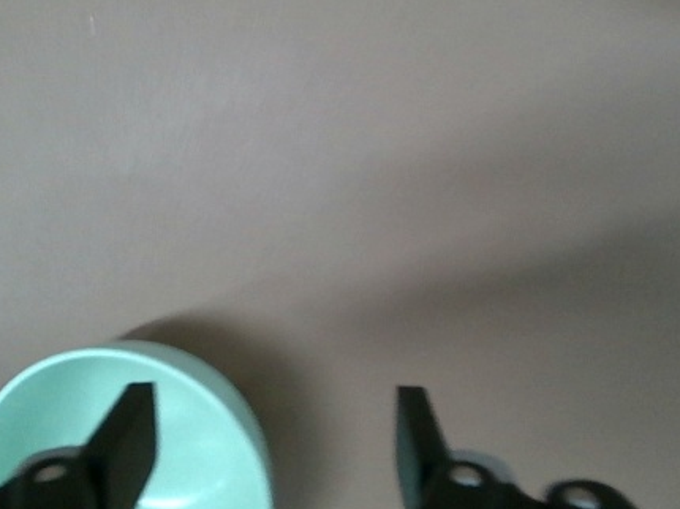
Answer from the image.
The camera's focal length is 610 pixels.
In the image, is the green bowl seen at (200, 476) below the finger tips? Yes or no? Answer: Yes.
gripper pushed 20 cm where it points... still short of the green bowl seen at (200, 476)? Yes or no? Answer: No
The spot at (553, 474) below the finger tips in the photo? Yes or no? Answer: Yes.
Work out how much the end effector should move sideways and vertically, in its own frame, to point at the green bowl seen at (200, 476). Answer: The gripper should go 4.7 cm to the left and 9.5 cm down.
